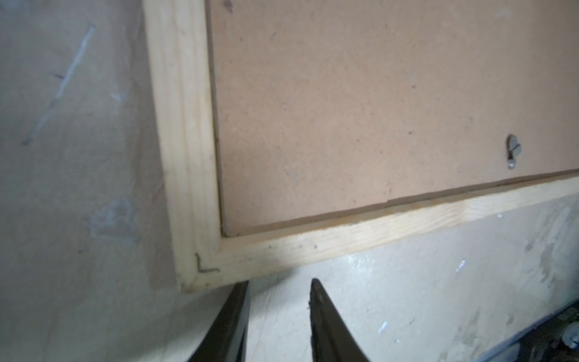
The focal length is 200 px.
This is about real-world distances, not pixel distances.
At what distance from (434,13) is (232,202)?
13.4 centimetres

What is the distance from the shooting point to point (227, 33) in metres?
0.073

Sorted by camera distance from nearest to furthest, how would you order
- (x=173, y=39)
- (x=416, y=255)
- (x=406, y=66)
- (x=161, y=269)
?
1. (x=173, y=39)
2. (x=161, y=269)
3. (x=406, y=66)
4. (x=416, y=255)

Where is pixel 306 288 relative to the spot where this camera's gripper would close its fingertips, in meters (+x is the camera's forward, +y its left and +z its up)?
(0.014, -0.016, -0.006)

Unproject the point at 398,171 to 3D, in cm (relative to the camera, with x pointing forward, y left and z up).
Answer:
(11.4, -6.7, 0.2)

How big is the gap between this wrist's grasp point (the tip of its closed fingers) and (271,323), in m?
0.023

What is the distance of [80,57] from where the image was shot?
6.4cm

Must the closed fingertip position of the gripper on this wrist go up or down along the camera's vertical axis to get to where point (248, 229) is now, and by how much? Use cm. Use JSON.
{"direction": "up", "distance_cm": 2.9}

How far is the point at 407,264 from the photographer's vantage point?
13.9 cm

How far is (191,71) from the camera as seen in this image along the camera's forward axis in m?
0.065

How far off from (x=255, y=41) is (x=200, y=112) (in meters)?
0.034

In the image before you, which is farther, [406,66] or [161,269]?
[406,66]

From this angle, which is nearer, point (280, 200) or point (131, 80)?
point (131, 80)

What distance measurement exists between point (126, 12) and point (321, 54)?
0.070m

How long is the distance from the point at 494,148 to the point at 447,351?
168 millimetres

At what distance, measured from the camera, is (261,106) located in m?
0.082

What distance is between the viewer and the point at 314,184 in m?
0.097

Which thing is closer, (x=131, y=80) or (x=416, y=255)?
(x=131, y=80)

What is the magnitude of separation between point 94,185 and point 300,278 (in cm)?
9.5

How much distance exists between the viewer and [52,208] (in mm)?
68

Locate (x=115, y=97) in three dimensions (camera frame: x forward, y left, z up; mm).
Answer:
(68, 55, 25)

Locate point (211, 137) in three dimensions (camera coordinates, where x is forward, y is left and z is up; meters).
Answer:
(0.070, 0.023, 0.012)

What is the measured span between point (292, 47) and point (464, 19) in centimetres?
10.7

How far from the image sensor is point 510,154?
0.153m

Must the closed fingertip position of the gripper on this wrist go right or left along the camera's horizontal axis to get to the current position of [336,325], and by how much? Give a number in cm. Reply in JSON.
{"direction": "right", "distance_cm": 1.9}

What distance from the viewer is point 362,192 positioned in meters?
0.107

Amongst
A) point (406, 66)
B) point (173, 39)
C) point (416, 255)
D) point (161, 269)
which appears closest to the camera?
point (173, 39)
